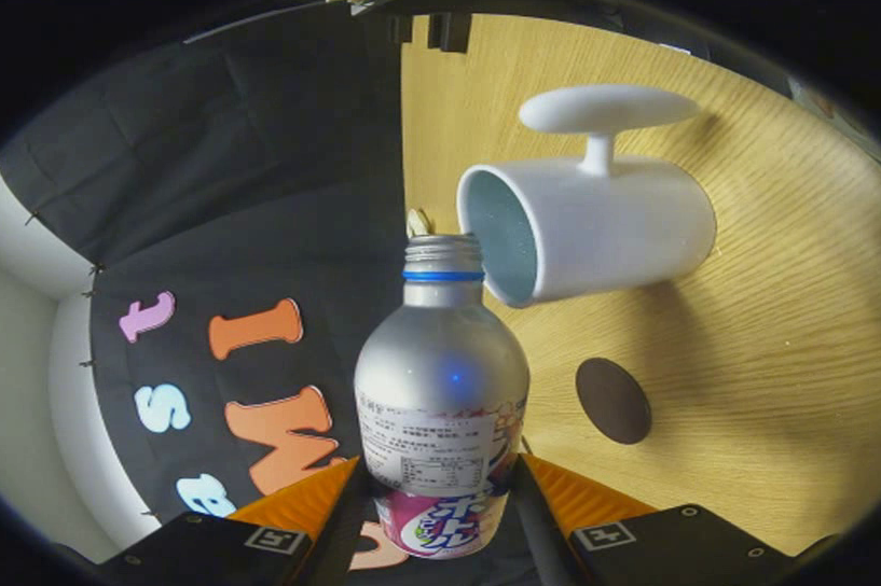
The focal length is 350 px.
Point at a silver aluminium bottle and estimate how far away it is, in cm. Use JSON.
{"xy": [442, 376], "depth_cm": 10.1}
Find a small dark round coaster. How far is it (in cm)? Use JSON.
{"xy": [615, 401], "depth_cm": 20.3}
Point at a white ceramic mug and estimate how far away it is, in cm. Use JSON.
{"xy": [590, 225], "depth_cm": 8.7}
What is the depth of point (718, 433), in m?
0.118
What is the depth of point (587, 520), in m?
0.083
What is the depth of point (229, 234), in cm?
72.6
